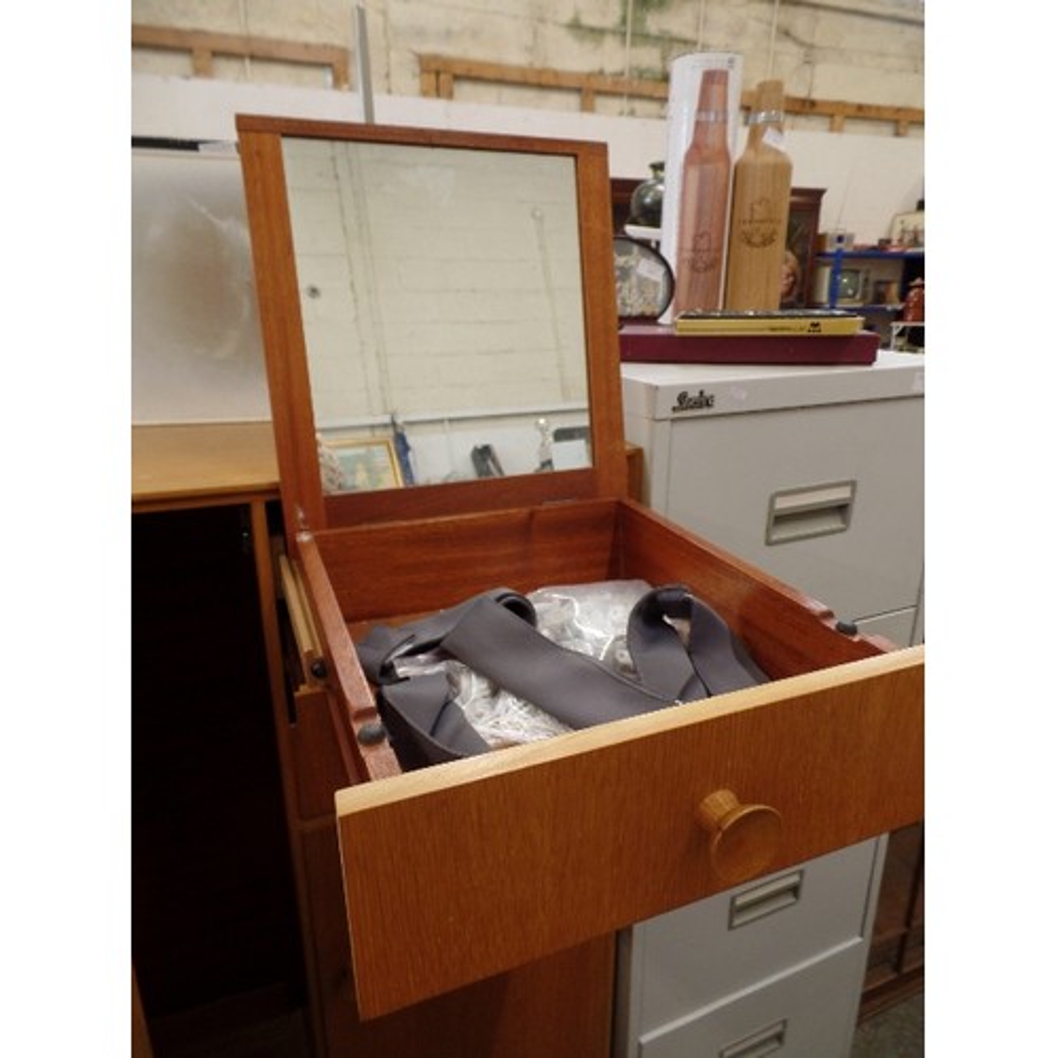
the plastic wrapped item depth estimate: 82.2 centimetres
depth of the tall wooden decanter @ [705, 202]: 113.7 centimetres
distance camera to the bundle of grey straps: 71.1 centimetres
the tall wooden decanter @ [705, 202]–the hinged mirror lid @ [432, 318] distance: 43.2 centimetres
